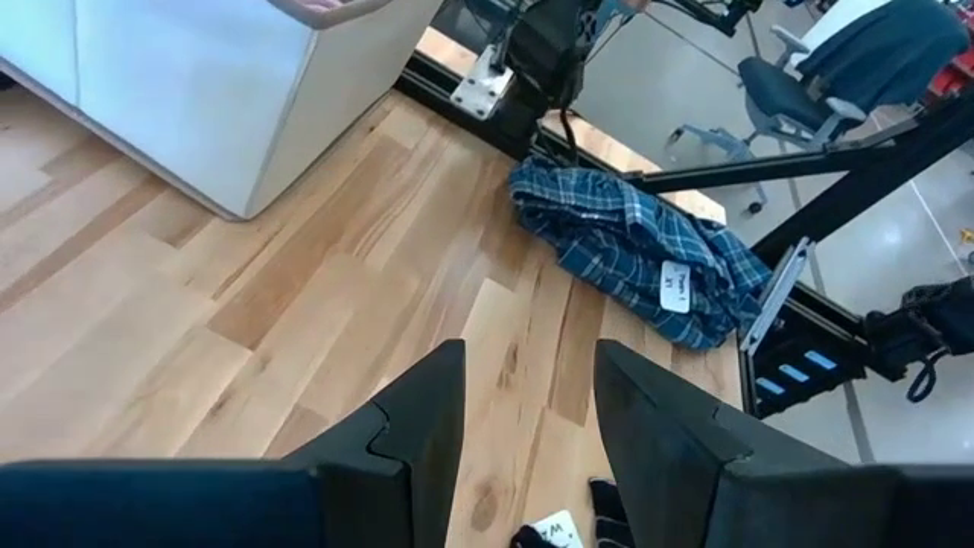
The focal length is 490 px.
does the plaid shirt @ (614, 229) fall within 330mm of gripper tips Nope
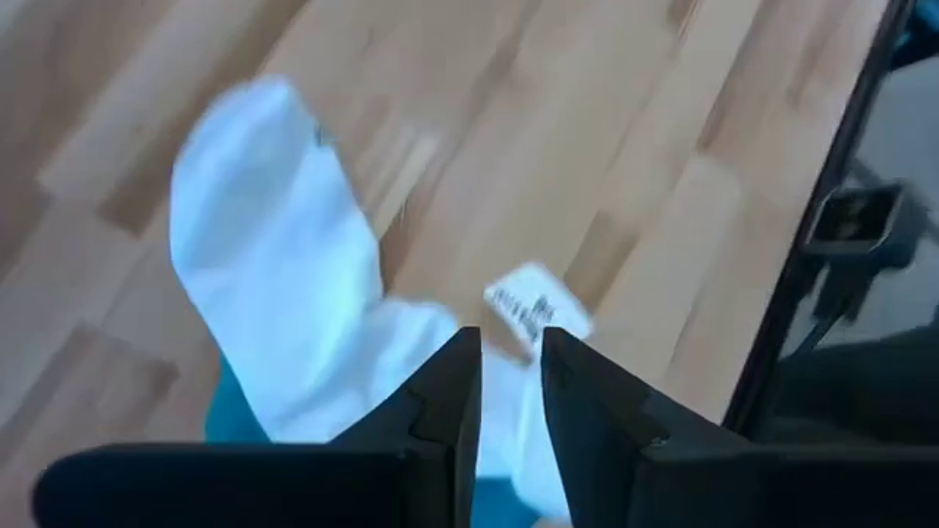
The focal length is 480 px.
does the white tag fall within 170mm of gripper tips Yep
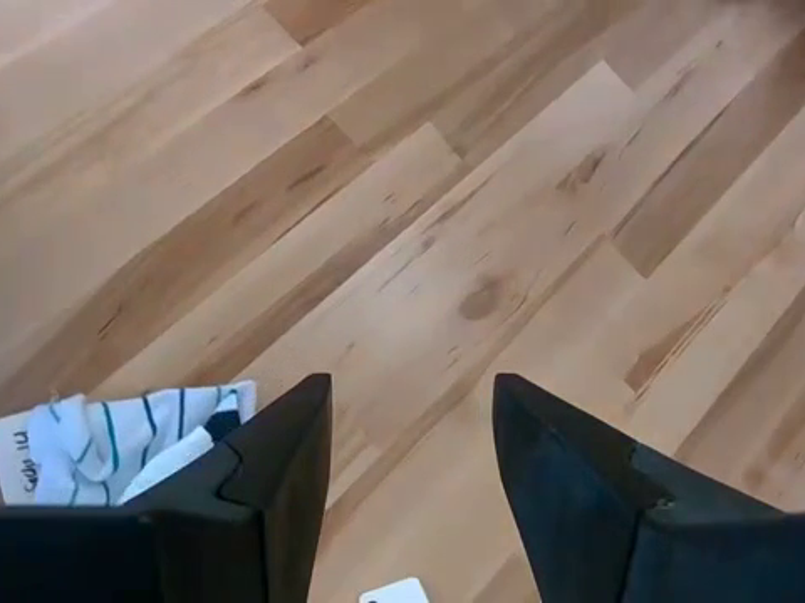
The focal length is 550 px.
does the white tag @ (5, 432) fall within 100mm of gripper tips Nope
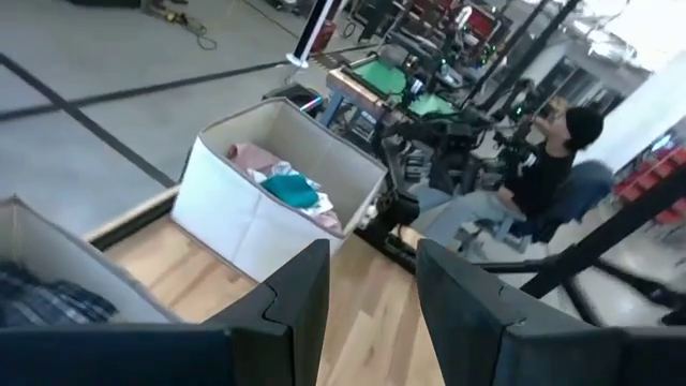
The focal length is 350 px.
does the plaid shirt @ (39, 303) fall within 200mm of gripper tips Nope
